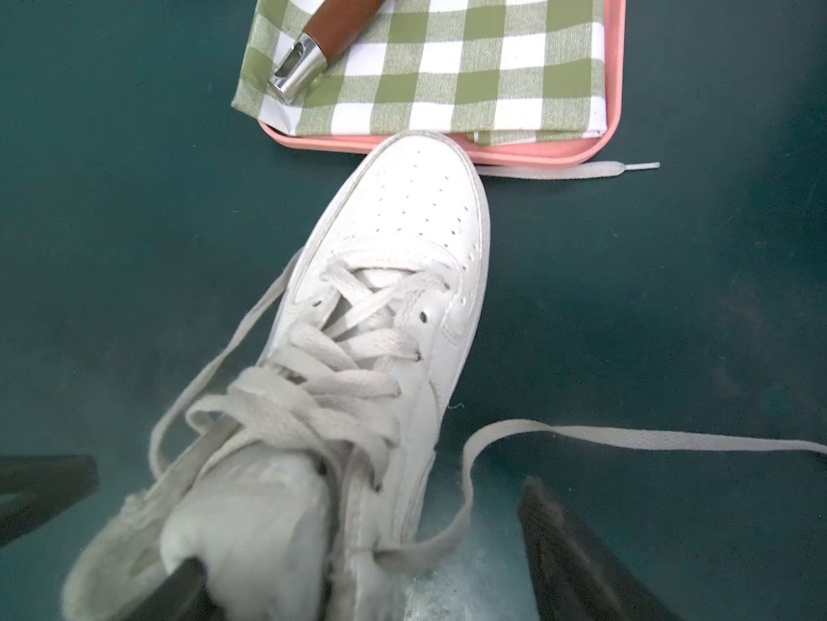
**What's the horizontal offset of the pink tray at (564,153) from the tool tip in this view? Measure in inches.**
Roughly 3.8 inches right for the pink tray at (564,153).

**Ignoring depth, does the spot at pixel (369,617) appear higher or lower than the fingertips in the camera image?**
The spot at pixel (369,617) is lower in the camera image.

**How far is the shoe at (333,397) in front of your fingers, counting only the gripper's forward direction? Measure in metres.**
Roughly 0.022 metres.

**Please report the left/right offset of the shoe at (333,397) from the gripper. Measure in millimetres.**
Just about 18 millimetres left.

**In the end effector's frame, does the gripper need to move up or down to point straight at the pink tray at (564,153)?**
For pointing at the pink tray at (564,153), the required vertical shift in gripper coordinates is up.

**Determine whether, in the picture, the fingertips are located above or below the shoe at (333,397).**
In the picture, the fingertips are below the shoe at (333,397).

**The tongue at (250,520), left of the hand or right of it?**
Should be left.

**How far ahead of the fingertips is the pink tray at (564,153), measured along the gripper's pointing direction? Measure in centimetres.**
14.5 centimetres.

